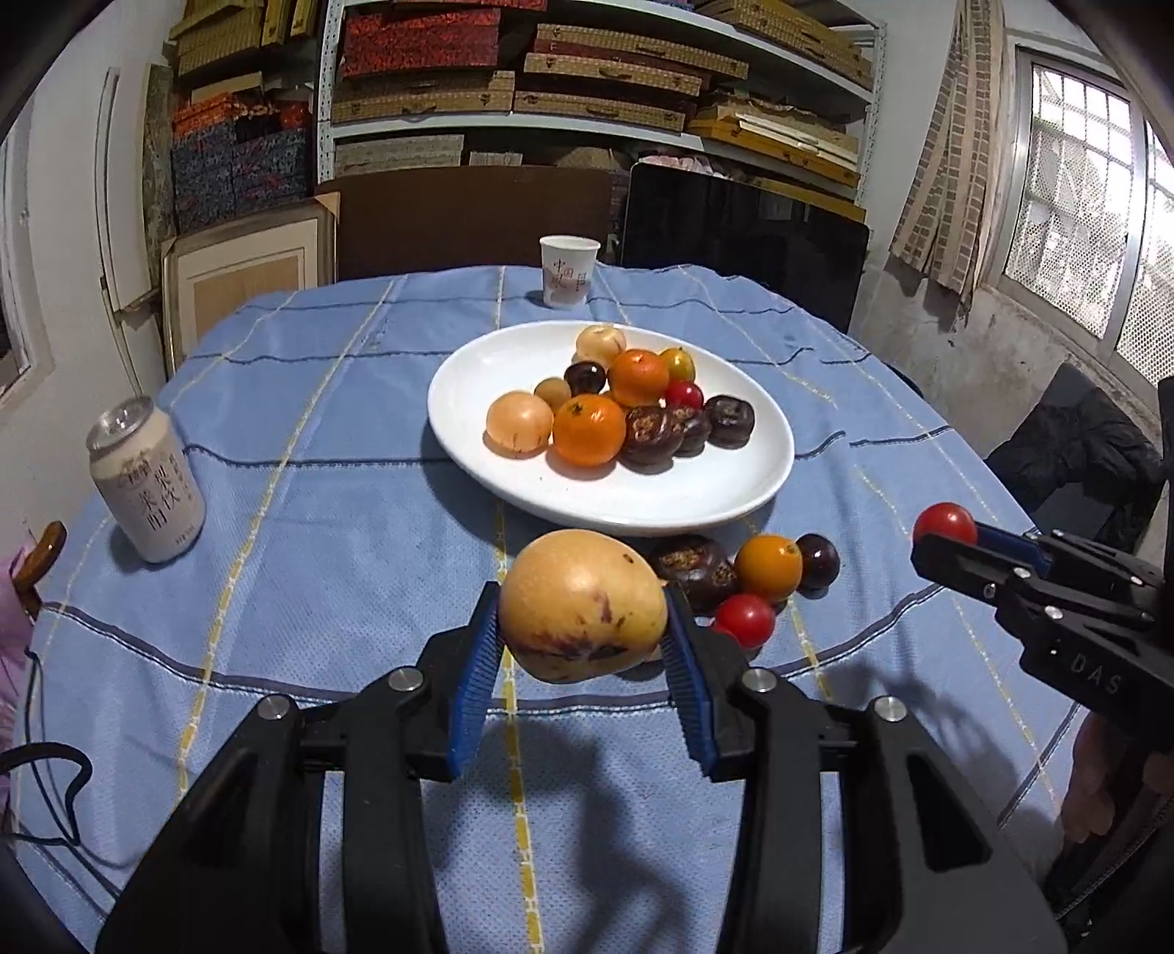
**Taking the camera as the origin, where is the paper cup? Express it as x, y, z in metres along x right, y down, z forward.**
(-0.013, -0.261, 0.473)

